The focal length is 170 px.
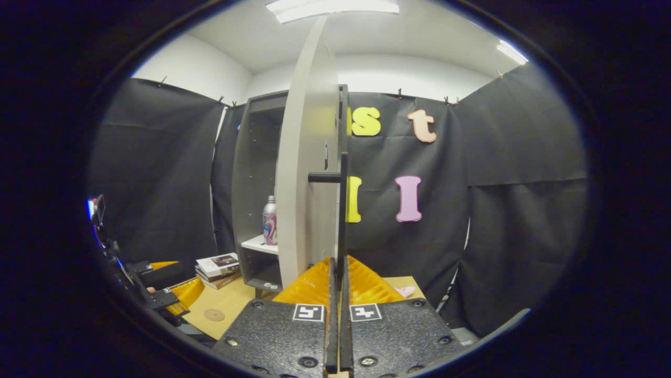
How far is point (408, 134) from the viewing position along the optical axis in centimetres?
70.3

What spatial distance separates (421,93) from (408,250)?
3.207 feet

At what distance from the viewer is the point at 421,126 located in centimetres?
69.2

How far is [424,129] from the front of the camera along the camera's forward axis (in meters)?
0.689

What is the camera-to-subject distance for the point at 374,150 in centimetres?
72.2

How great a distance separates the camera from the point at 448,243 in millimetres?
656

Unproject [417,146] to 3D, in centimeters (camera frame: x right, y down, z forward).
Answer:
(38.1, -24.7, 69.8)

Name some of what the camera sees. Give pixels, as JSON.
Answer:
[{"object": "coaster", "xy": [214, 314]}]

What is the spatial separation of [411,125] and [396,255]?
27.81 inches

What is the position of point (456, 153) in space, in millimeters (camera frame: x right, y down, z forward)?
(602, -228, 668)

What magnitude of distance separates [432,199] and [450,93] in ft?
2.612

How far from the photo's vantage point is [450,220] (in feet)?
2.172

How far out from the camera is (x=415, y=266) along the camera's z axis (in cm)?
68.1

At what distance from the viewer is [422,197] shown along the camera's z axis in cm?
68.2

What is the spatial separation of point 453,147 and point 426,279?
774 mm
